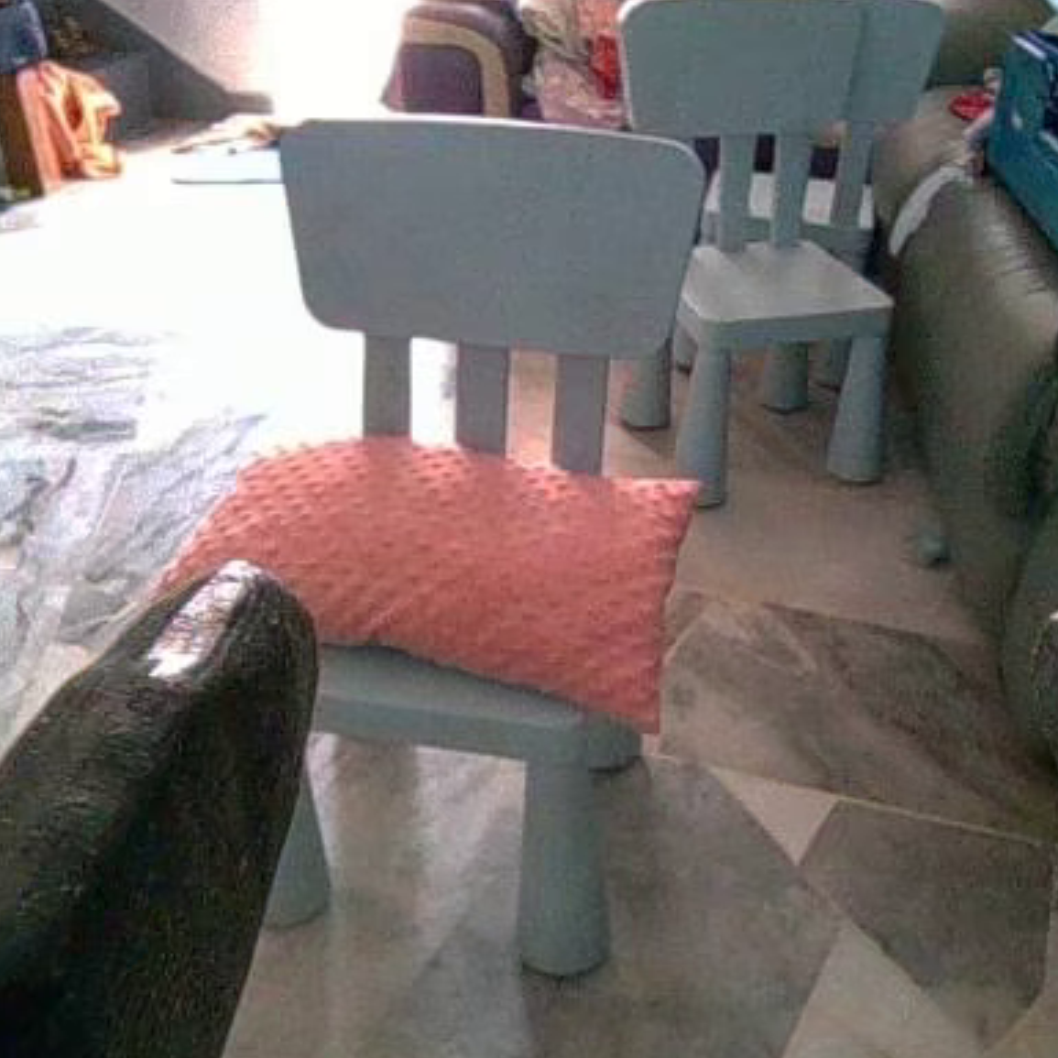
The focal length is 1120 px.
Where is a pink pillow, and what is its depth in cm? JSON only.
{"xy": [498, 570], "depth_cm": 86.8}
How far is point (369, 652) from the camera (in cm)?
89.1
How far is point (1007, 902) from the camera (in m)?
1.070
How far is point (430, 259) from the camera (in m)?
0.981
